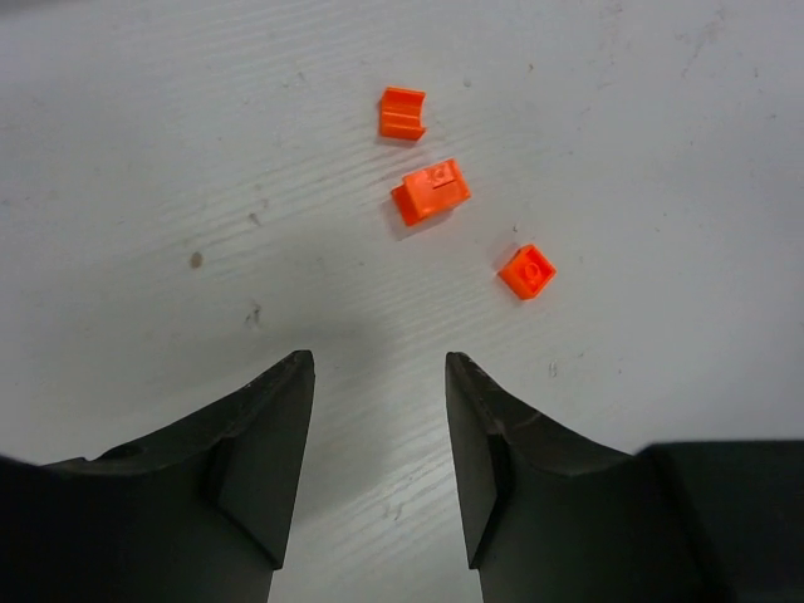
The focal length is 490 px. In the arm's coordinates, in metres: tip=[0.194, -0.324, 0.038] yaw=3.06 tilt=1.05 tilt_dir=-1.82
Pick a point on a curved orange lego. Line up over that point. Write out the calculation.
Curved orange lego: at (400, 106)
Where the gripper would land: (363, 364)
Offset right in the picture ≈ 0.011 m
Offset up in the picture ≈ 0.099 m
Picture right, in the arm's axes = (cos(yaw), sin(yaw)) = (cos(3.06), sin(3.06)) = (-0.997, 0.082)
Picture up, in the arm's axes = (-sin(yaw), cos(yaw)) = (-0.082, -0.997)
Move = offset right * picture right + offset up * picture up = 0.011 * (-0.997, 0.082) + 0.099 * (-0.082, -0.997) = (-0.019, -0.098) m
Goal = tip + move = (0.194, -0.324) + (-0.019, -0.098) = (0.175, -0.422) m
Distance to move = sqrt((-0.019)^2 + (-0.098)^2) = 0.100 m
Lined up before the move (within 0.02 m)? 0.100 >= 0.02, so no
